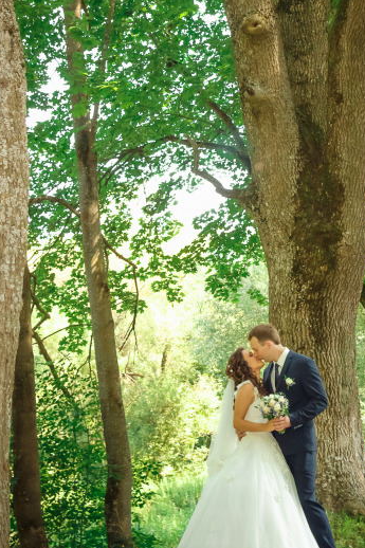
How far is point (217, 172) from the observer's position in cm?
1610

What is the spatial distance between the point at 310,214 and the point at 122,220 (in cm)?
998

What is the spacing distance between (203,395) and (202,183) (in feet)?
41.5

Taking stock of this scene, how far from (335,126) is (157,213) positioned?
9248 millimetres

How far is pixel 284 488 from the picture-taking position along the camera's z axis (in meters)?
6.20

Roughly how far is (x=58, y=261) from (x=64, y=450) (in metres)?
4.20

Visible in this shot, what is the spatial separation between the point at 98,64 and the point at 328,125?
5882mm

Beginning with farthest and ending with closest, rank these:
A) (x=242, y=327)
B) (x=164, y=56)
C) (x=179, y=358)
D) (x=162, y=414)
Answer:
(x=242, y=327), (x=179, y=358), (x=162, y=414), (x=164, y=56)

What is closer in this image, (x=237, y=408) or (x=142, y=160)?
(x=237, y=408)

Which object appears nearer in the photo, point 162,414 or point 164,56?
point 164,56

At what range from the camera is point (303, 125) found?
7.48m

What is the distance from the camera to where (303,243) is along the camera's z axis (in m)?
7.38

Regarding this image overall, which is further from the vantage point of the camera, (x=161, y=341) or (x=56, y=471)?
(x=161, y=341)

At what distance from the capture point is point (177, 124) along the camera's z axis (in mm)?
12560

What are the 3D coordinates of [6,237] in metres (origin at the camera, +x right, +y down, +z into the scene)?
(-0.83, -0.18, 3.55)

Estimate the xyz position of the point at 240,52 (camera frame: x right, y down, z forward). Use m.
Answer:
(0.60, -2.29, 7.37)

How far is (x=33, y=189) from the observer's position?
51.3 ft

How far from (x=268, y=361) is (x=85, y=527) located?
26.8ft

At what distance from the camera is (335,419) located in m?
7.46

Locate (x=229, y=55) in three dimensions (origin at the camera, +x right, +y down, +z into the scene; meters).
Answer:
(0.81, -3.84, 12.55)

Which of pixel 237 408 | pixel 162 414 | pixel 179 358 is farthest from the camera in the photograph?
pixel 179 358

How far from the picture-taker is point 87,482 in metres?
13.6

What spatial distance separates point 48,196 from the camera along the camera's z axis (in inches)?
566
